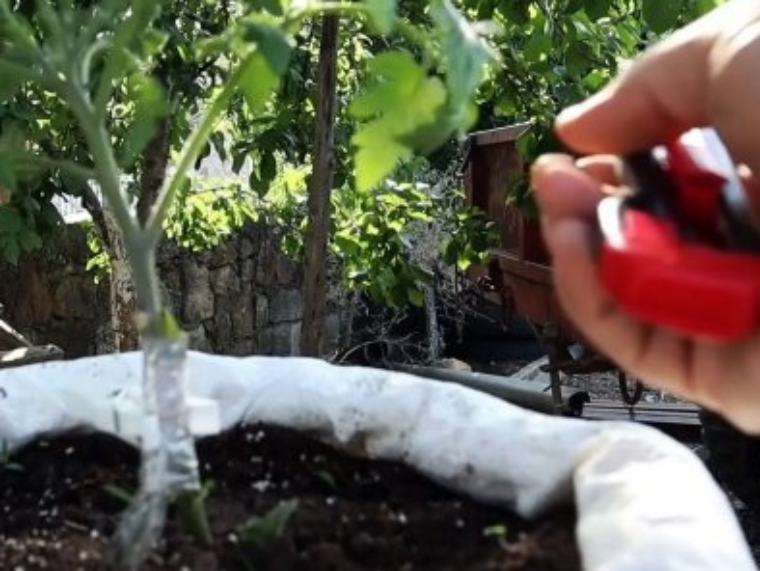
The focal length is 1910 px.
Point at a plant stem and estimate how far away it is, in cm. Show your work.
Pixel: (118, 203)
Edge pixels: (72, 83), (159, 317)
Apparent size = sqrt((159 - 72)^2 + (317 - 83)^2) = 250 px
Physical size: about 13.0 cm
Depth = focal length * physical size / apparent size = 1910 * 13.0 / 250 = 99.3 cm
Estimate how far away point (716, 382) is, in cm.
95.5
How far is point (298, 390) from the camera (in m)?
1.21
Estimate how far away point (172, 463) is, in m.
1.01
